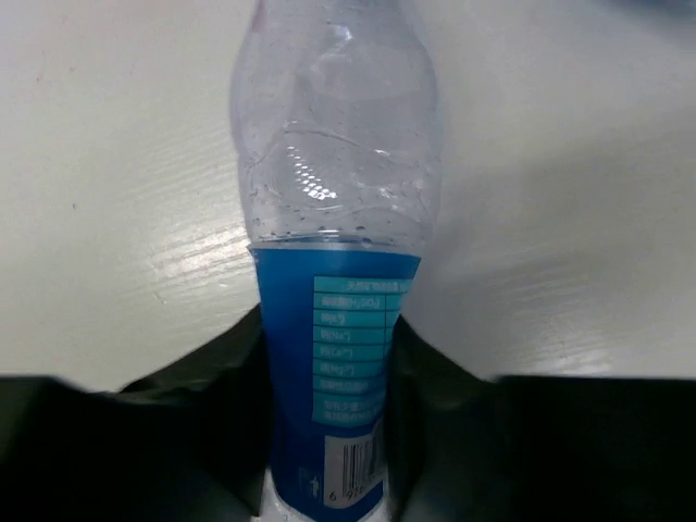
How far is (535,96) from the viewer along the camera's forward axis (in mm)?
155

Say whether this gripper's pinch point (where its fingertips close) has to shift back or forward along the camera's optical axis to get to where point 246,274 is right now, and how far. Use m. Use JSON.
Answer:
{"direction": "forward", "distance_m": 0.023}

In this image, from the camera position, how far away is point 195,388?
72 millimetres

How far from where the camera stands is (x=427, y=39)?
159 millimetres

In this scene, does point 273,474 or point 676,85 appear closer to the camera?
point 273,474

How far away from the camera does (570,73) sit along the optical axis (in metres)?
0.153

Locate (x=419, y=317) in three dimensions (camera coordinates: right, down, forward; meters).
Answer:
(0.028, 0.020, 0.166)

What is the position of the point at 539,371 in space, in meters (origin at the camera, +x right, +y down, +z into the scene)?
(0.073, 0.040, 0.161)

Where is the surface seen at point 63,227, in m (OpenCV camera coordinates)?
(-0.122, -0.016, 0.181)

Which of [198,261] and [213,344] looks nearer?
[213,344]

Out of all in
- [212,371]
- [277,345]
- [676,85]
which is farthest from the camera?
[676,85]

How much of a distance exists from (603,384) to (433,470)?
3.4 cm

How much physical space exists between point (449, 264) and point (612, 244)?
0.195 feet

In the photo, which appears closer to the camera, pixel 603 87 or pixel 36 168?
pixel 603 87

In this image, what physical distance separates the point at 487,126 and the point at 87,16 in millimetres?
168

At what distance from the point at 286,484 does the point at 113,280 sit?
0.388 ft

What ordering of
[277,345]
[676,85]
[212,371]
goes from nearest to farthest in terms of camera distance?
[212,371], [277,345], [676,85]

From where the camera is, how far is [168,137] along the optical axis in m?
0.173

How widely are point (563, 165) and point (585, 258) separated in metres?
0.035

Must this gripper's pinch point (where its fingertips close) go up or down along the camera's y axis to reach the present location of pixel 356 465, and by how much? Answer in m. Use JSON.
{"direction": "down", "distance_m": 0.035}

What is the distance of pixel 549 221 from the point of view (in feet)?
0.517

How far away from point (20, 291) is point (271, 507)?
0.471 feet

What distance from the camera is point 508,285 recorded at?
16.1 cm

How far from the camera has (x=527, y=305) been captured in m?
0.160

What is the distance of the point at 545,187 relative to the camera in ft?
0.515

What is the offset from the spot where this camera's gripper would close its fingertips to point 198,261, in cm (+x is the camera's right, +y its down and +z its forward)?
(-5.5, -1.8, 2.6)

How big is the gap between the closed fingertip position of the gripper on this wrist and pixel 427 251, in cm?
4.5
